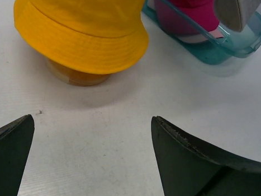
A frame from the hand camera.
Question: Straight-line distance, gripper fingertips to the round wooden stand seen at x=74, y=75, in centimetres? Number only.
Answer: 27.0

